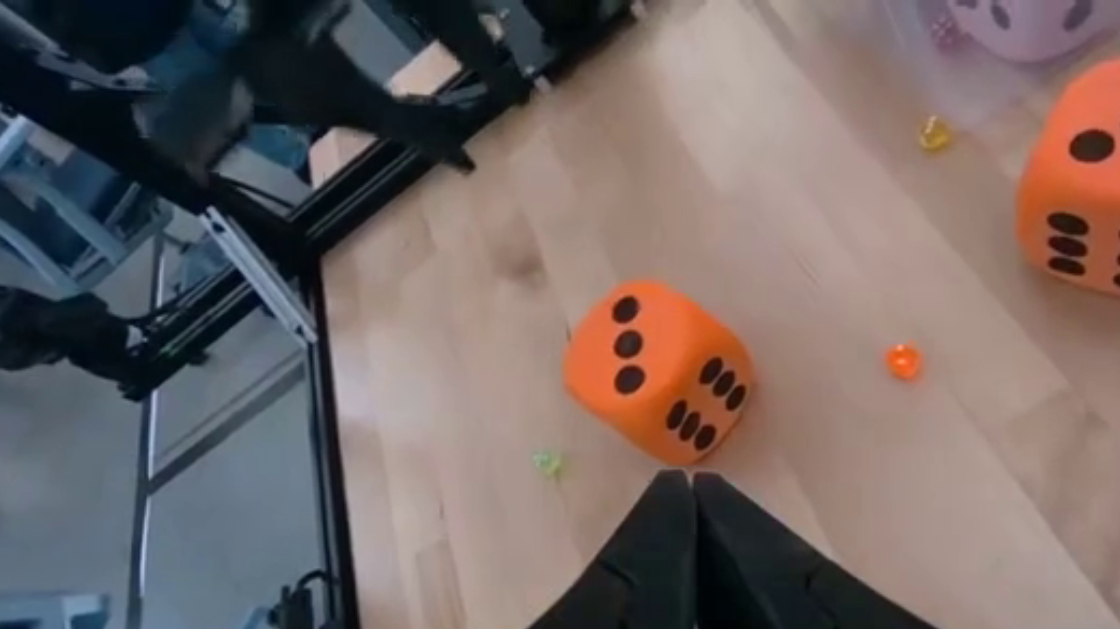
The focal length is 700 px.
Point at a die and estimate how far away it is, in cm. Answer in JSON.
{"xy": [660, 365], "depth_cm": 35.6}
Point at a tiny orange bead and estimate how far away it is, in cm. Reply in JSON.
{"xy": [903, 356], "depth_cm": 37.5}
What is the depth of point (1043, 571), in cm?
31.3
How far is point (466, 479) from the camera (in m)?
0.505
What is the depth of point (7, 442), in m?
3.006
